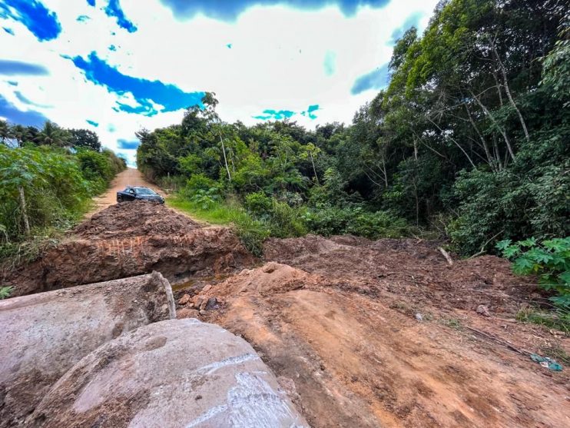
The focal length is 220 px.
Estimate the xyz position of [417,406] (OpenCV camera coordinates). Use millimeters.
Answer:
(959, 1395, 1557)

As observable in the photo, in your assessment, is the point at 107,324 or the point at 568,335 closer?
the point at 107,324

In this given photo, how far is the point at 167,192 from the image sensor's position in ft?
53.2

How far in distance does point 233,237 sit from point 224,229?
37cm

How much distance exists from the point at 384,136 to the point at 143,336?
12.3 meters

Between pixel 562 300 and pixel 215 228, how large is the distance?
20.5 ft

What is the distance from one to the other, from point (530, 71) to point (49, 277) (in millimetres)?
12282

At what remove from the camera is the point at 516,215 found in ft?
15.1

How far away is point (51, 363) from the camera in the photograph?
1438mm

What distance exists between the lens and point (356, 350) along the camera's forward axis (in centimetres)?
213

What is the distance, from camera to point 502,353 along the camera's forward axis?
209 centimetres

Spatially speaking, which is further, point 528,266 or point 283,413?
point 528,266

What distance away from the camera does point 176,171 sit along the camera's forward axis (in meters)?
18.7

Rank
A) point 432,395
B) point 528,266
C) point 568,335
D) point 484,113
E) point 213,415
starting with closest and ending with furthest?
point 213,415, point 432,395, point 568,335, point 528,266, point 484,113

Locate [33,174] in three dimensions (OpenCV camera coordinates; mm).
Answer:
(-4681, -729, 4004)

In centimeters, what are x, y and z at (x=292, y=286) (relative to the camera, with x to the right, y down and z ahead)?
(13, 126, 374)

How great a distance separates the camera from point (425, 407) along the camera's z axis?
1.55 m

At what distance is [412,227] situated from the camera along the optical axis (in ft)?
29.9

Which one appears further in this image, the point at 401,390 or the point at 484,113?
the point at 484,113

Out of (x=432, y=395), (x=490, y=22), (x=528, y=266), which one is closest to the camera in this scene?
(x=432, y=395)

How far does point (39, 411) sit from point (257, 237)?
17.3 feet

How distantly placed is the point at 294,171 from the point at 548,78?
10.4 meters

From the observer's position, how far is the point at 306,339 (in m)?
2.28
